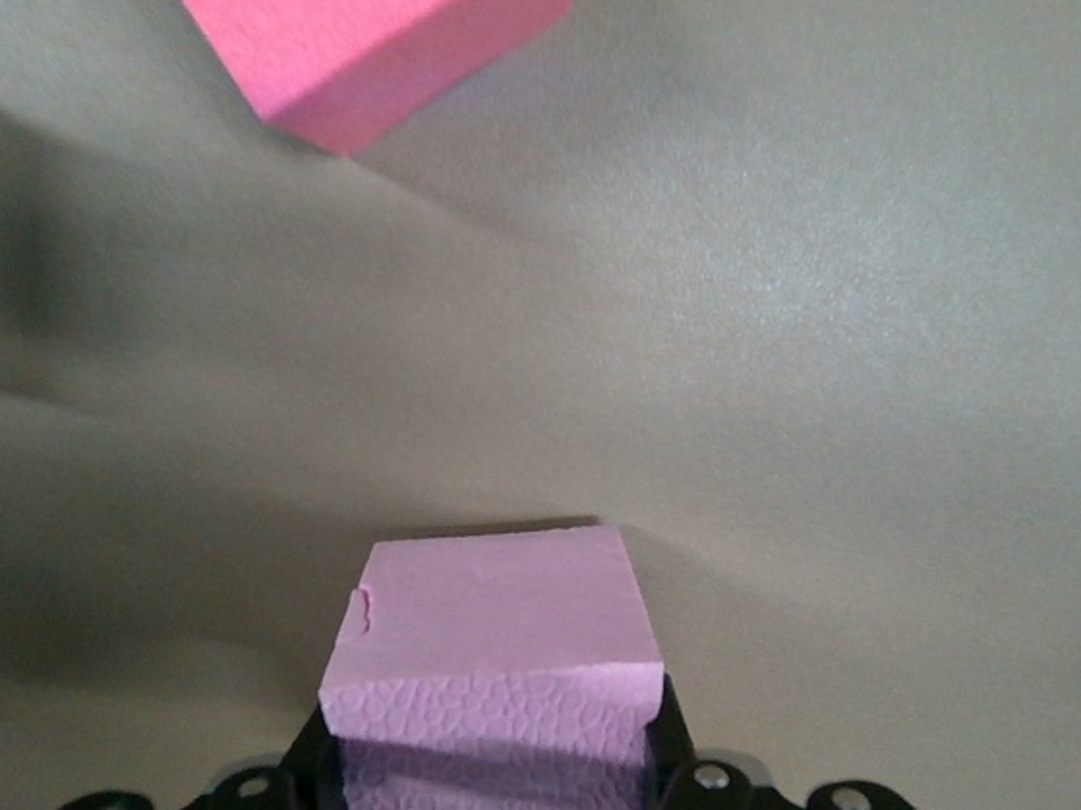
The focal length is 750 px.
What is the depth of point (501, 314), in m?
0.180
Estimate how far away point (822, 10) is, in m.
0.168
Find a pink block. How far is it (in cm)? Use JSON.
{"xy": [494, 677], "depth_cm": 12.5}
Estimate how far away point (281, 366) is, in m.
0.180
